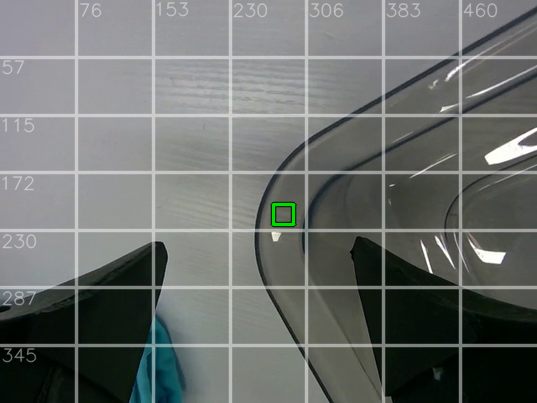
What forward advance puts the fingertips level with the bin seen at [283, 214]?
0.042m ahead.
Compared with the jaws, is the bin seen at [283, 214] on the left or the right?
The bin seen at [283, 214]? right.
